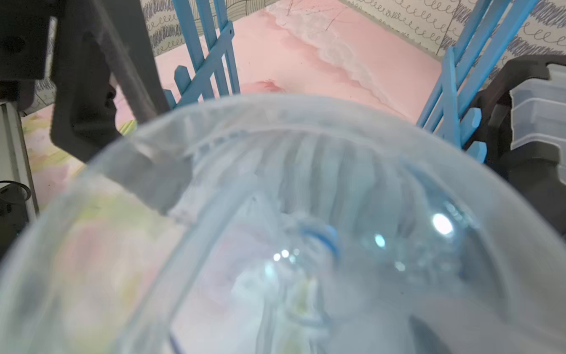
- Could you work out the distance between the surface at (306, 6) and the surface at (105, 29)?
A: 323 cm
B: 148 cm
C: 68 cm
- C: 68 cm
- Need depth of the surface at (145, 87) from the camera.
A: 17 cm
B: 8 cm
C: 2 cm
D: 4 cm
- B: 8 cm
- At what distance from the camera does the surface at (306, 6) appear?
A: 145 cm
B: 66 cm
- B: 66 cm
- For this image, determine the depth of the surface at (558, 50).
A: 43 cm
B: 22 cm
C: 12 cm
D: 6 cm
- A: 43 cm
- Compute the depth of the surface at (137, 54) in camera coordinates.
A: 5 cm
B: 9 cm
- B: 9 cm
